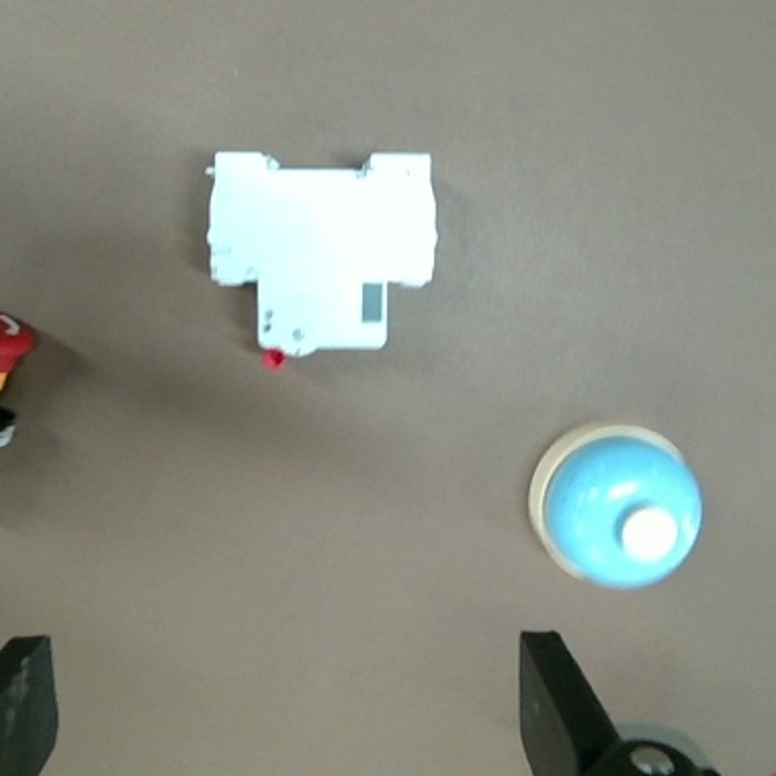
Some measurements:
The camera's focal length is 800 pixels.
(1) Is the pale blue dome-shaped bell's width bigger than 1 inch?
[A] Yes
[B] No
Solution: [A] Yes
